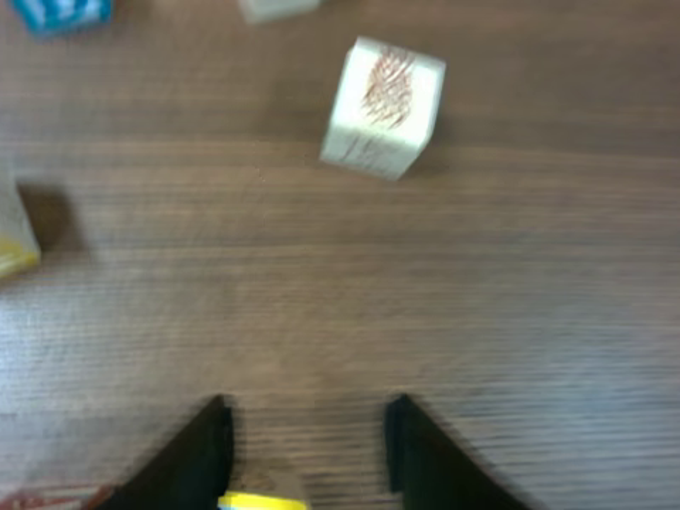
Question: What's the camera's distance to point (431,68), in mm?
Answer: Approximately 149 mm.

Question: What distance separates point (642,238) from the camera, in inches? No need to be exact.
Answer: Approximately 7 in.

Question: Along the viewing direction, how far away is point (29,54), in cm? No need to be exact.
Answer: Approximately 16 cm.

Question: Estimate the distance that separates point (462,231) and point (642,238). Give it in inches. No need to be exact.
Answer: Approximately 3 in.

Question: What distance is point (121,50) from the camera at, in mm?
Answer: Approximately 165 mm.

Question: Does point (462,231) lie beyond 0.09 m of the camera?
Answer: Yes.

